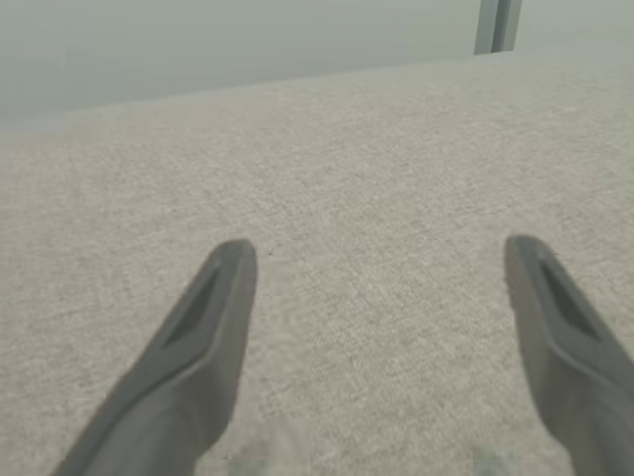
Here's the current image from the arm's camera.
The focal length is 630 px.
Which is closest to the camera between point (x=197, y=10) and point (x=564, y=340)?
Point (x=564, y=340), it seems.
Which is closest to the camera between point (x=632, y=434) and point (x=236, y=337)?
Point (x=632, y=434), it seems.
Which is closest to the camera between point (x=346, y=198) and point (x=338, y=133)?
Point (x=346, y=198), it seems.
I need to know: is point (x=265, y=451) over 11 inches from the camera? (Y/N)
N
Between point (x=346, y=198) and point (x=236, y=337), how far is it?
About 5.0 inches.
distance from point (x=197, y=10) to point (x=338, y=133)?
They're about 14.5 inches apart.
